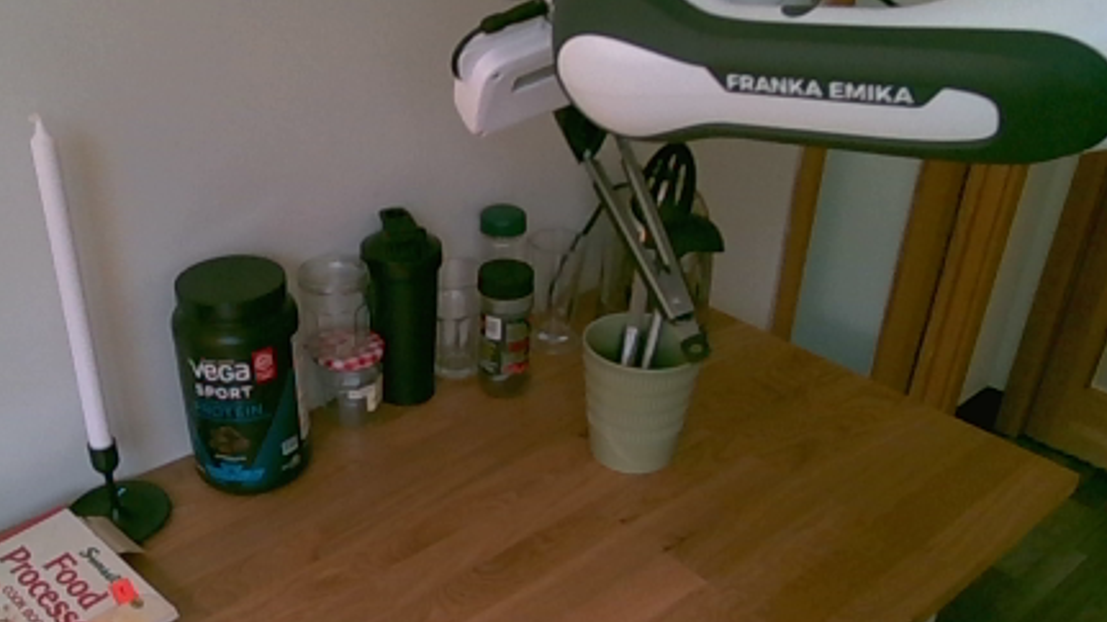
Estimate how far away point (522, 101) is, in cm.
70.1
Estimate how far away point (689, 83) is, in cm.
47.8
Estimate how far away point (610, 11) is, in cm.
48.5
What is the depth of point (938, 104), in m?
0.409
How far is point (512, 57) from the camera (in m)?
0.657
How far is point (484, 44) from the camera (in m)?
0.656
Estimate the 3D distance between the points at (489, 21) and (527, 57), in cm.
3.6
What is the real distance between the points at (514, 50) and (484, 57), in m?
0.020
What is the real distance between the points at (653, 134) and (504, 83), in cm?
18.1
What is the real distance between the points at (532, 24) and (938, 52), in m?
0.305
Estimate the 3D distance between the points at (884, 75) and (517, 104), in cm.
31.7
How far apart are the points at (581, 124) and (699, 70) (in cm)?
30.1
